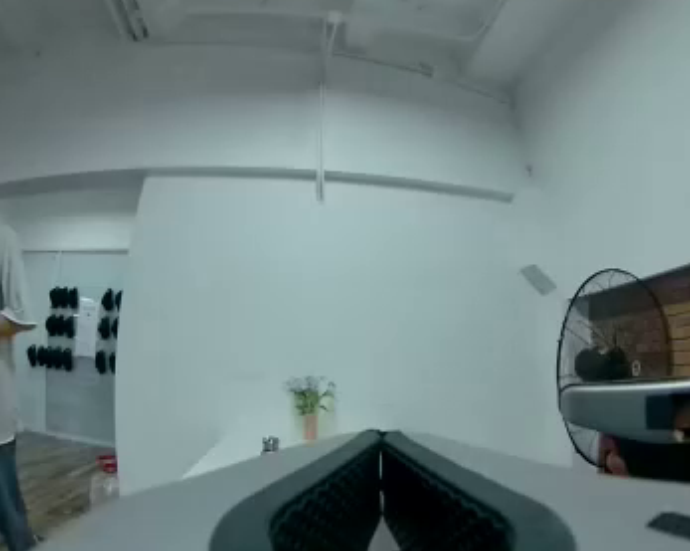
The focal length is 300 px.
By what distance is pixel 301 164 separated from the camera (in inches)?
65.51

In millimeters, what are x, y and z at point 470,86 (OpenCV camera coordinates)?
(925, -1450, 1960)

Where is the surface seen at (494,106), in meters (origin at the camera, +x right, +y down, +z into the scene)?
(1.121, -1.316, 1.980)

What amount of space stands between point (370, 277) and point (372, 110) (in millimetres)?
1116

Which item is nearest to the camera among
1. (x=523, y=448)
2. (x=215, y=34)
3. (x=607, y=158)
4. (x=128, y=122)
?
(x=607, y=158)

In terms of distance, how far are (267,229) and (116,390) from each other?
1.173 m

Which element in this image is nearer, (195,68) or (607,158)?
(607,158)

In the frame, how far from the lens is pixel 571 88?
4.602ft

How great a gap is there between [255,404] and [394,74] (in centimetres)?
229.2

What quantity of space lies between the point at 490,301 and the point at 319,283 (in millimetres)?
986

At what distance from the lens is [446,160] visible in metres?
1.786

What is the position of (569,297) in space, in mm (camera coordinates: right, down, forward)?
(1309, 121, 1483)

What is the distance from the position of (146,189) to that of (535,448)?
2752 mm

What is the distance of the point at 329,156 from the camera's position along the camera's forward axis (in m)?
1.695

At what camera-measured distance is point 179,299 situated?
4.794 ft

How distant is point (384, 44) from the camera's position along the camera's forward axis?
192.8cm

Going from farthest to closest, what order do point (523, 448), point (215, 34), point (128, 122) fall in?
1. point (215, 34)
2. point (128, 122)
3. point (523, 448)

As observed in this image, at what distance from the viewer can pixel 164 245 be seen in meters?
1.528

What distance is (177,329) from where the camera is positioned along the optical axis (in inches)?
56.00

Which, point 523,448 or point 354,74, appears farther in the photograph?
point 354,74

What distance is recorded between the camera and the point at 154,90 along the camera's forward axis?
172.1 cm

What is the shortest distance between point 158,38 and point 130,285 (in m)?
1.950

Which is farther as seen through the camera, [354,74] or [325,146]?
[354,74]
